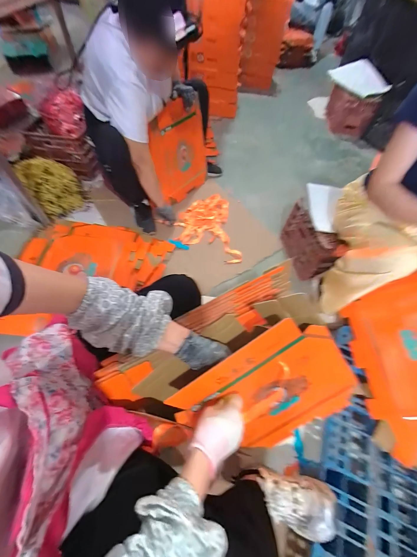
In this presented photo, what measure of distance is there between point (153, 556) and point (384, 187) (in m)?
0.868

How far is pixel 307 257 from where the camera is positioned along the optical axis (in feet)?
3.401

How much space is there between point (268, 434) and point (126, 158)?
1.134 meters

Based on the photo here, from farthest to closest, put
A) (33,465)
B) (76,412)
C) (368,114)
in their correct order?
(368,114), (76,412), (33,465)

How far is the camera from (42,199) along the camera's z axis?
3.717ft

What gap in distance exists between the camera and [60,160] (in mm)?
1323

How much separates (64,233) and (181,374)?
911 mm

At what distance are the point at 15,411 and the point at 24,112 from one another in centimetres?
261.1

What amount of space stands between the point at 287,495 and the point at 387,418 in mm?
334

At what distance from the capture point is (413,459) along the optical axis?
1.905 ft

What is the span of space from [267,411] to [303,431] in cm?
32.5

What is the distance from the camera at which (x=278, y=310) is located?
427mm

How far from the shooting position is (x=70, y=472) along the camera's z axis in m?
0.348

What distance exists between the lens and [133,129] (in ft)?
2.814

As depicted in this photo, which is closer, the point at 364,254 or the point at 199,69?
the point at 364,254

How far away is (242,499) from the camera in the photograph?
45.5cm

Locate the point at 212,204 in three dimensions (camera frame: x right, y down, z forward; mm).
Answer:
(23, -417, 1284)

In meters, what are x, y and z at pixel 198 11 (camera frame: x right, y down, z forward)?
(-0.024, -0.644, 0.546)

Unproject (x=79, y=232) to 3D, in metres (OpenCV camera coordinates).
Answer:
(-0.614, -0.218, 1.078)

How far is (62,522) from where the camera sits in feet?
0.990

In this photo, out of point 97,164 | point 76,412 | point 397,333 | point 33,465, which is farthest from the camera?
point 97,164

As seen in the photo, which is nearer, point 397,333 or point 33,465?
point 33,465

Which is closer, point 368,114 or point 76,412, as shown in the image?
point 76,412
